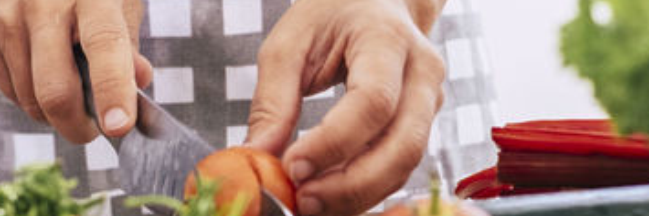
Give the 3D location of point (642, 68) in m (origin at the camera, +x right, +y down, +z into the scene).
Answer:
(0.18, -0.02, 0.77)

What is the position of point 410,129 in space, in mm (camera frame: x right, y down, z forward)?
(87, 22, 1361)

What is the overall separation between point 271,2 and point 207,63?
120 mm

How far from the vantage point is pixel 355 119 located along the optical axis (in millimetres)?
1294

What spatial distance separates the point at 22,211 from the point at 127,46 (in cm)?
46

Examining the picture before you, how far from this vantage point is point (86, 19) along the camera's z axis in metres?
1.40

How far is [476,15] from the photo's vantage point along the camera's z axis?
6.56 feet

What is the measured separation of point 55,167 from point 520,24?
3478 mm

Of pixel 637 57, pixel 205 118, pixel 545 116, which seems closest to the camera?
pixel 637 57

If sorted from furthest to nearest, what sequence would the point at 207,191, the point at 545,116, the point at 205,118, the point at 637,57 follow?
the point at 545,116, the point at 205,118, the point at 207,191, the point at 637,57

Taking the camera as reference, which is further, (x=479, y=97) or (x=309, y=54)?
(x=479, y=97)

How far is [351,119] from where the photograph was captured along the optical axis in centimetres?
129

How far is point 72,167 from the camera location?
1.80 m

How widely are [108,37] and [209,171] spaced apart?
0.89 feet

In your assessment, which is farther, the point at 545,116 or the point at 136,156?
the point at 545,116

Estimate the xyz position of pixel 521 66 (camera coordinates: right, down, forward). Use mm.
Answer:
(641, -133, 4360)

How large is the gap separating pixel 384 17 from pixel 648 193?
0.37 meters

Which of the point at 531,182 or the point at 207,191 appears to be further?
the point at 531,182

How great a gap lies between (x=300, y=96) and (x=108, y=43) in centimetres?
21

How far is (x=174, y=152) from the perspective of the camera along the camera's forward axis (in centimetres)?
127

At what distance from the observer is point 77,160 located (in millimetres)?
1794

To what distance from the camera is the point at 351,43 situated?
140cm

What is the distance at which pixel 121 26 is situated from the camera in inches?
54.9
